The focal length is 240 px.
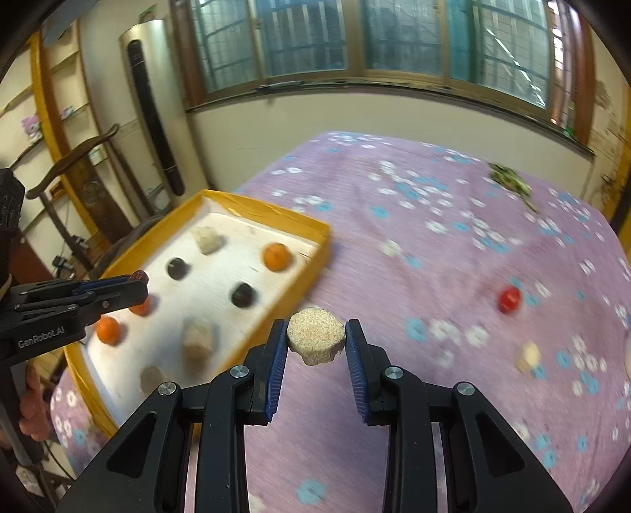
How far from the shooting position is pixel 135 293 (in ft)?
0.457

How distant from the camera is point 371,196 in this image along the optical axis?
0.368 meters

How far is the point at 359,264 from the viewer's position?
0.273 metres

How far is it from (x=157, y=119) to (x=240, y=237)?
1.601 m

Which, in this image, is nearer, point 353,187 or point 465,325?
point 465,325

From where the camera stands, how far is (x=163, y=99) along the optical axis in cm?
116.7

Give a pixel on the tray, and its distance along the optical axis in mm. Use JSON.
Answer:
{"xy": [315, 252], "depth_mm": 241}

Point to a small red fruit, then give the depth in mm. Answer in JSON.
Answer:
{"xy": [509, 299], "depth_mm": 186}

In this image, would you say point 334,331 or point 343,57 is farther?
point 343,57

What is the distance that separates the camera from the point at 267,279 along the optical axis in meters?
0.269

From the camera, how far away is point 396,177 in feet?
1.311

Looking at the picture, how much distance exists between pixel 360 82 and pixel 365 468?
1366 millimetres

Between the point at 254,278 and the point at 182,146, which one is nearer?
the point at 254,278

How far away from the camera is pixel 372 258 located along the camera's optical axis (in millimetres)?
276

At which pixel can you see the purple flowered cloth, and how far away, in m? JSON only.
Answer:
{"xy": [434, 276], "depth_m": 0.244}

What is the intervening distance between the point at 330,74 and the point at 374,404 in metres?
1.519

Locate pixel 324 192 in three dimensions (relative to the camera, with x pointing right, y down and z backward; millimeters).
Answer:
(18, -118, -391)

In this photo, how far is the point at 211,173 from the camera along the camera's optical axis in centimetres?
191.0

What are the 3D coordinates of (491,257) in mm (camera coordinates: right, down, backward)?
(230, -8, -251)

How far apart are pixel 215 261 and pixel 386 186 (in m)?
0.296
